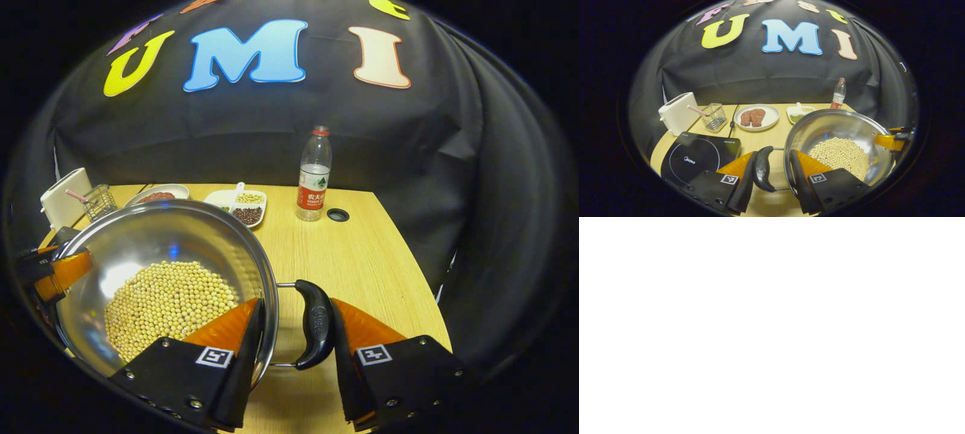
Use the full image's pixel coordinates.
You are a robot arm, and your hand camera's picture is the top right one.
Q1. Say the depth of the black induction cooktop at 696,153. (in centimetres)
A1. About 19.6 centimetres.

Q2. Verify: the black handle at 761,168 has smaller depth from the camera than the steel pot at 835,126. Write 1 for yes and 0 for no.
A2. 1

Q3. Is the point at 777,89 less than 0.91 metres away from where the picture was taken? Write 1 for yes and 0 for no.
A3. 1

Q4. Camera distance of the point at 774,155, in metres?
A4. About 0.276 metres.

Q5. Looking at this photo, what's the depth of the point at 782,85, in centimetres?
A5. About 56.3 centimetres.

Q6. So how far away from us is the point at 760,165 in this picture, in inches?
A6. About 3.7 inches.

